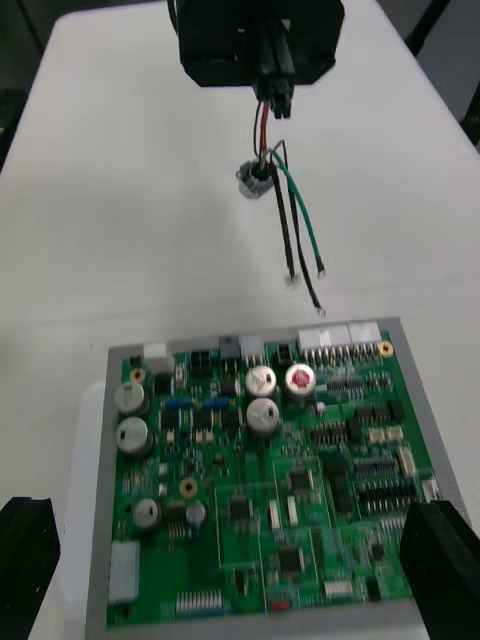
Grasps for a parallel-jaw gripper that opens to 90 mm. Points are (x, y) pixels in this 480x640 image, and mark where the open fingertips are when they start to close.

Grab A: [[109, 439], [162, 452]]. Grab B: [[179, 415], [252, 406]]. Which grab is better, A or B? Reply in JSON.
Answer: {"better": "A", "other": "misses"}

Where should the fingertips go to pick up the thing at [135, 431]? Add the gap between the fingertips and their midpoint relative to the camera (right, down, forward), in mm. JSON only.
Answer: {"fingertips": [[104, 443], [171, 438]], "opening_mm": 38, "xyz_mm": [-54, 67, 221]}

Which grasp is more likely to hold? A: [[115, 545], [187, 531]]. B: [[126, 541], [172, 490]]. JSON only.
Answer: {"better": "B", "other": "slips"}

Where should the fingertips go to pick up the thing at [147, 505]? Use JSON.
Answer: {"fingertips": [[139, 553], [160, 479]]}

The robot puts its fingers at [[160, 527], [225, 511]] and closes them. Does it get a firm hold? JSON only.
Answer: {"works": false, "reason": "blocked"}

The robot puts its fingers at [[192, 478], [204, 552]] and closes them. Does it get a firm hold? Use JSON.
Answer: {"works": true}

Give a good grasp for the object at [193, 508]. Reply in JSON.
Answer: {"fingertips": [[187, 468], [198, 567]]}

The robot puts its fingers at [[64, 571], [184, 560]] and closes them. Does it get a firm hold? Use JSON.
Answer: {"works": true}

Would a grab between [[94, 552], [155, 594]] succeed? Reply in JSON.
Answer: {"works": true}

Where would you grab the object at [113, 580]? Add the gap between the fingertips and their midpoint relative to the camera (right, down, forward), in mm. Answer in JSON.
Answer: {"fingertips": [[86, 574], [161, 567]], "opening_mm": 37, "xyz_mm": [-54, 123, 191]}

